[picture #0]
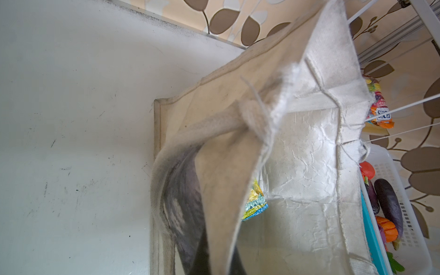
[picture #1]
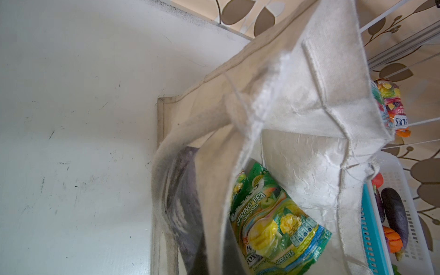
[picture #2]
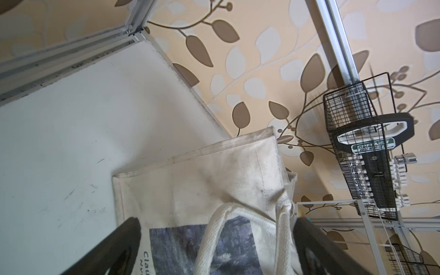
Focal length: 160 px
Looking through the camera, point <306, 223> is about 3.3 inches away.
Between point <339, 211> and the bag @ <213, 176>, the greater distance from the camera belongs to point <339, 211>.
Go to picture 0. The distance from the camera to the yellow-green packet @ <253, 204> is 11.3 inches.
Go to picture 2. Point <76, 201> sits 10.3 inches from the camera.
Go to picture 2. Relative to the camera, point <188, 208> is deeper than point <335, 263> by 6.5 inches.
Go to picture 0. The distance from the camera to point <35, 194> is 9.1 inches.
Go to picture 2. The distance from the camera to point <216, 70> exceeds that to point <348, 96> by 3.8 inches.
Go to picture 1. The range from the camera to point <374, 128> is 6.2 inches.
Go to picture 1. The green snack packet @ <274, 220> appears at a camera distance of 9.2 inches.
